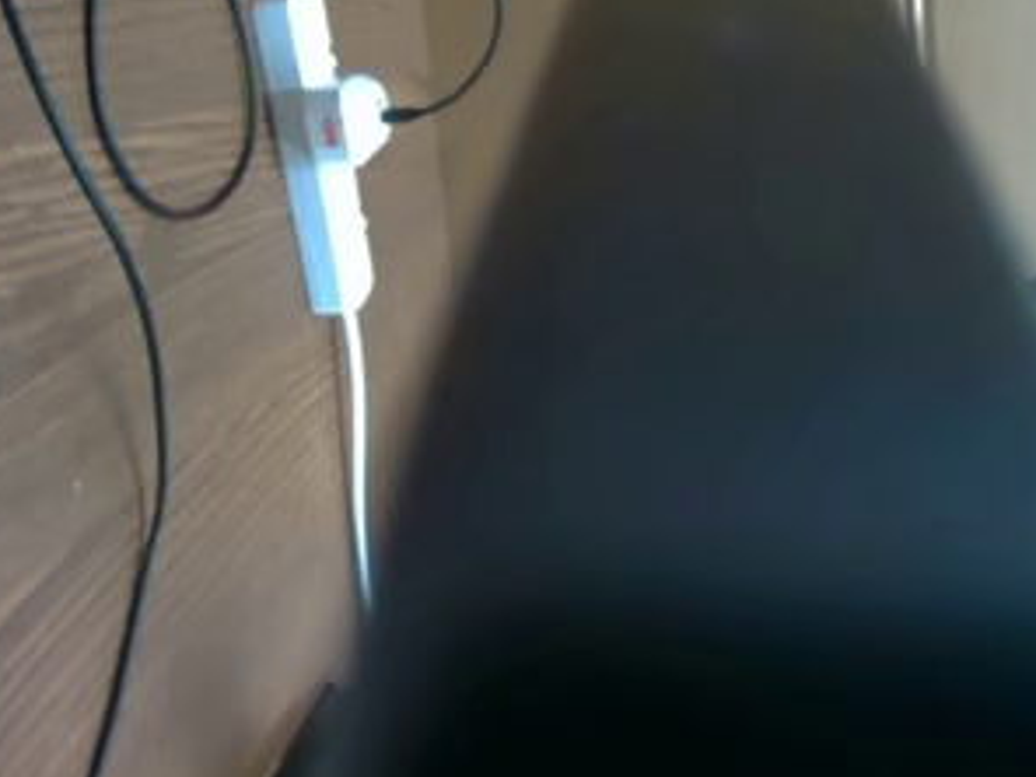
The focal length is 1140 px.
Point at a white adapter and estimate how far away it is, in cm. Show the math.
Pixel: (330, 127)
Edge pixels: (283, 157), (386, 137)
Apparent size = sqrt((386 - 283)**2 + (157 - 137)**2) = 105 px
True size ~ 6.3 cm
Distance = focal length * true size / apparent size = 1140 * 6.3 / 105 = 68.4 cm
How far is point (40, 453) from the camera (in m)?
0.449
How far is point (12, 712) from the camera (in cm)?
42.1
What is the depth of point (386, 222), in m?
0.890
